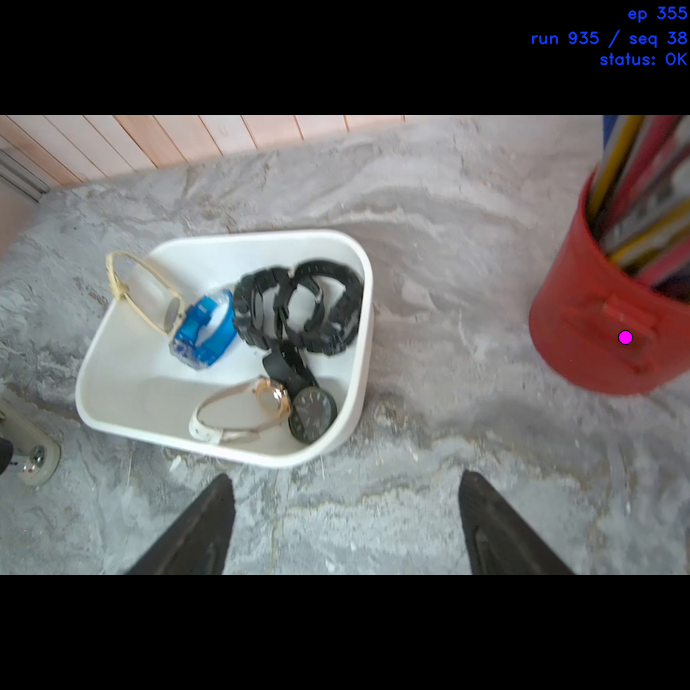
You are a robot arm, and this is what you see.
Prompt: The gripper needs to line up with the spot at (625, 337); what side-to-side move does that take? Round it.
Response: right: 13 centimeters

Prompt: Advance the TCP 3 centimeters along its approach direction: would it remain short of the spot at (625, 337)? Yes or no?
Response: yes

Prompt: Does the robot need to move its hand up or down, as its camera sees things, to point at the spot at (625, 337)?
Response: up

